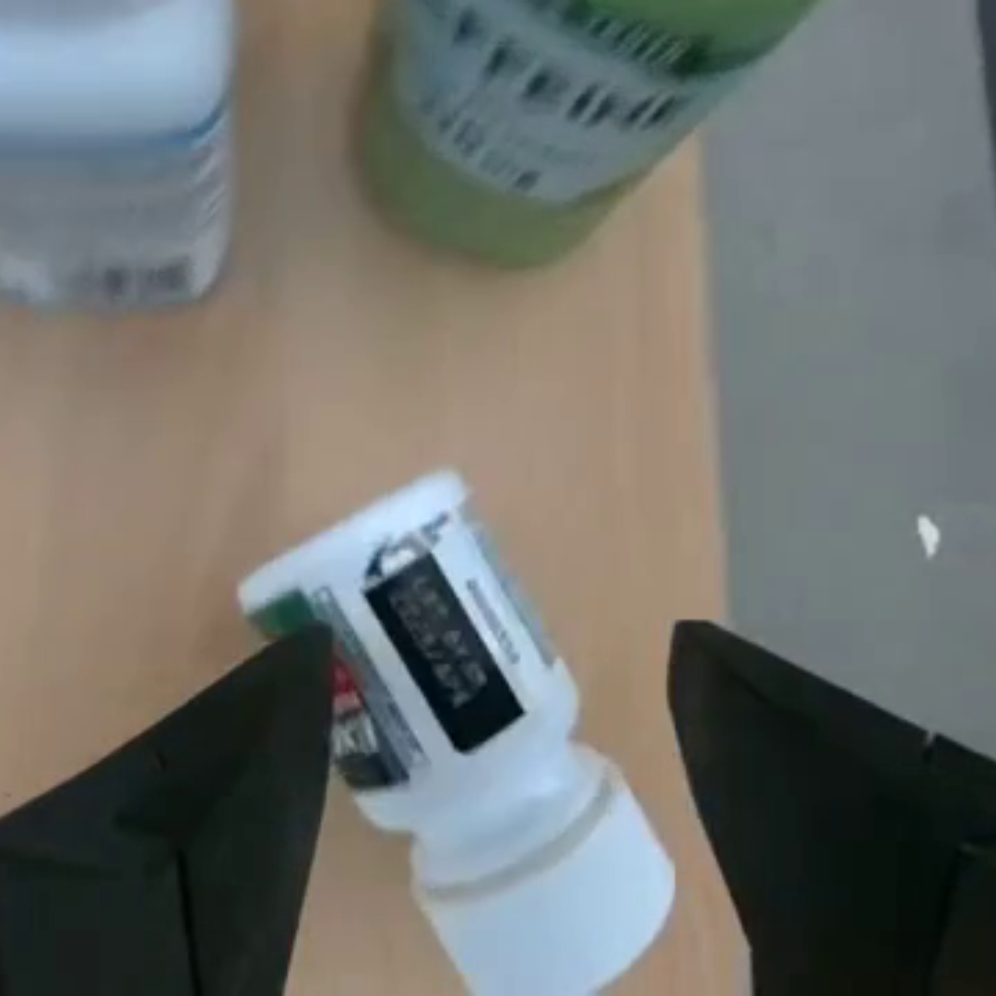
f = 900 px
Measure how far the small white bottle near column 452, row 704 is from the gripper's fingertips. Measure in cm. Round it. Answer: About 1 cm.
